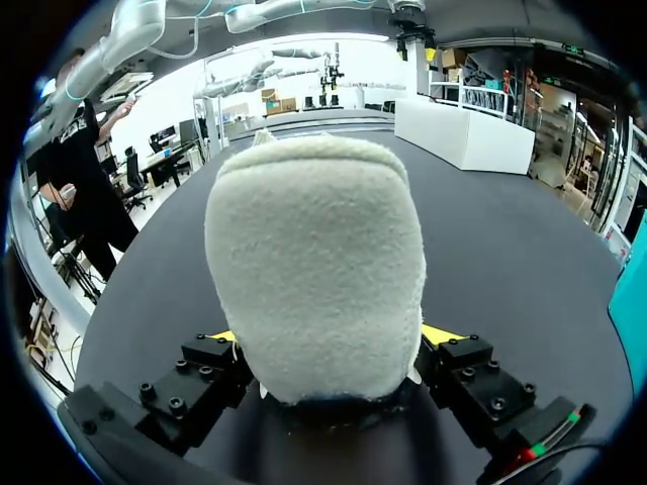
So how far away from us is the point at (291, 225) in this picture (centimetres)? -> 5.2 cm.
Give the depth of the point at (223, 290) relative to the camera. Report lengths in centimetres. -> 6.0 cm.
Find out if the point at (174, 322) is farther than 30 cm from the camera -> No.
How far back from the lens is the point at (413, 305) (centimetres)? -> 6.5 cm.
